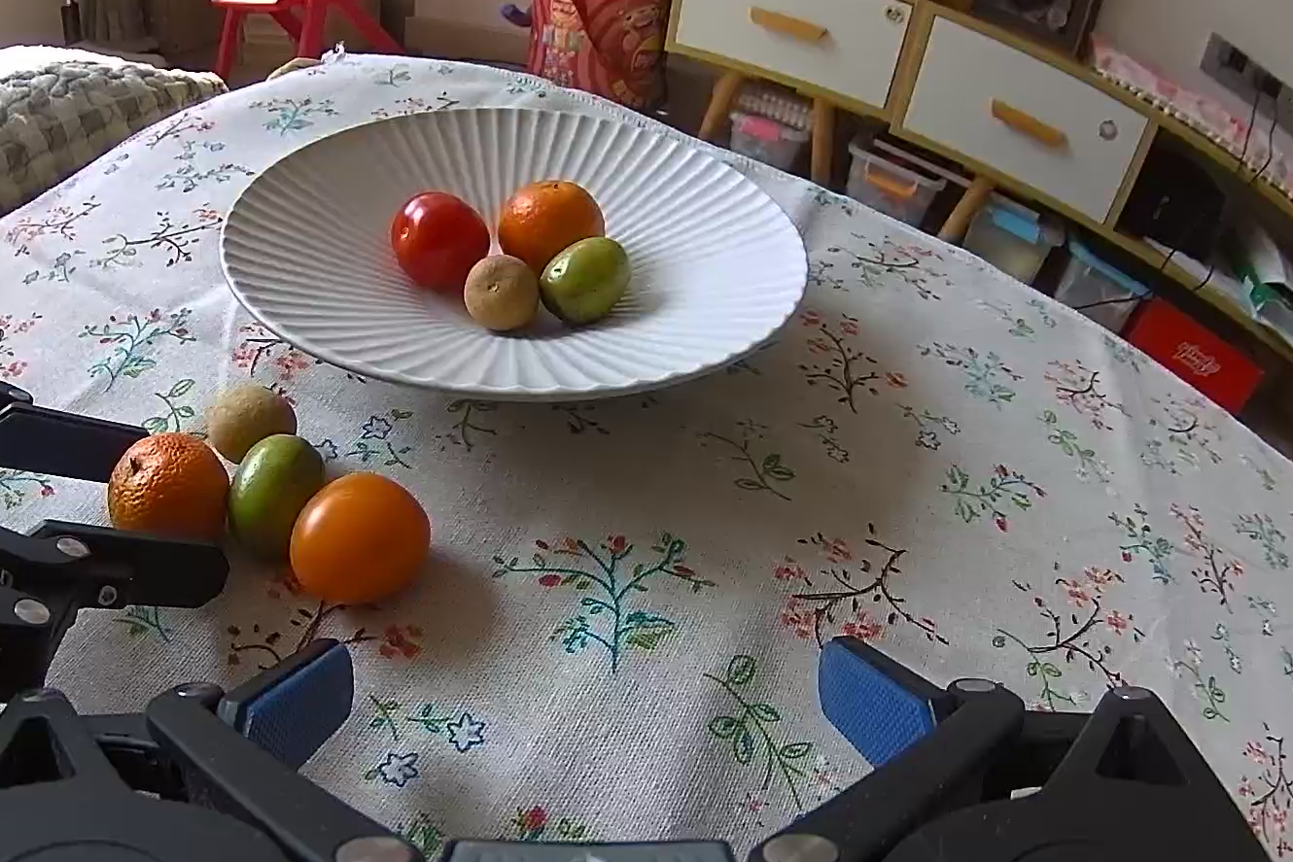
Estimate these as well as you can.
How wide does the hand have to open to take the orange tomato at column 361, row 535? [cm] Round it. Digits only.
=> 3
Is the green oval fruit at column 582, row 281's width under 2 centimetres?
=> nope
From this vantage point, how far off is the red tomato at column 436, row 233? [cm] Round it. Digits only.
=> 25
